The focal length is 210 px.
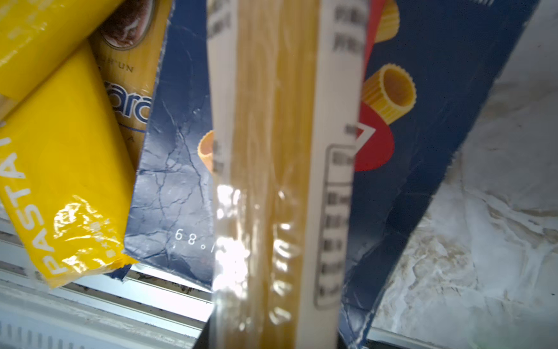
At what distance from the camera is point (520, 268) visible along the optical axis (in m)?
0.184

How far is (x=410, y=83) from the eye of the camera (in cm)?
9.5

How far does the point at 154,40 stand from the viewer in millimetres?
136

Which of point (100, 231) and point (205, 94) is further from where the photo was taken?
point (100, 231)

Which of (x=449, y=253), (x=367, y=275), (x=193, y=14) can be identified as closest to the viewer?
(x=193, y=14)

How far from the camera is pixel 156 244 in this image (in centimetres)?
11.6

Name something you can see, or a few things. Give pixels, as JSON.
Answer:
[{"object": "long red-and-clear plastic spaghetti bag", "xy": [276, 145]}]

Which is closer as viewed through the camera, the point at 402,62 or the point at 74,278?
the point at 402,62

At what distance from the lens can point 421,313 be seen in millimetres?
194

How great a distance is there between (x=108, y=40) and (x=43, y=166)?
0.275 ft

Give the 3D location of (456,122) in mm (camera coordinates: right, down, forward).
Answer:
(78, -22, 98)

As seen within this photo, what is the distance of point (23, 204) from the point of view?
0.125m

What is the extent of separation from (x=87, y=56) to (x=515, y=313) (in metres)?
0.367

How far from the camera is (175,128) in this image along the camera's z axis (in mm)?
103

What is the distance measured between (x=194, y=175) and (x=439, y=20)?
125 mm

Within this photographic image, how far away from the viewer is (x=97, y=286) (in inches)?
7.84

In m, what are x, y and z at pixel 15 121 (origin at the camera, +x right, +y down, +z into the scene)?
(-0.157, -0.029, 0.119)

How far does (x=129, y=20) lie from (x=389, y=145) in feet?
0.562
